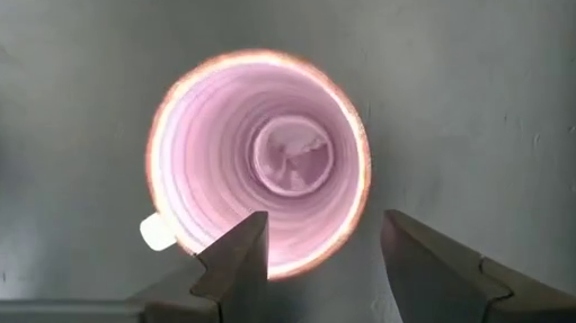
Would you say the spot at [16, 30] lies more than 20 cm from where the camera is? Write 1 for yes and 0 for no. 1
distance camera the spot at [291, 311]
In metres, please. 0.242 m.
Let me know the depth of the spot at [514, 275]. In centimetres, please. 6.6 cm.
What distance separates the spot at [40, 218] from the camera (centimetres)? 26.8 cm.
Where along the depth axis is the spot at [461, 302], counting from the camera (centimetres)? 6.5 cm.
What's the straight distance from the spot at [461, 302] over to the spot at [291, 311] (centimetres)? 19.4 cm.
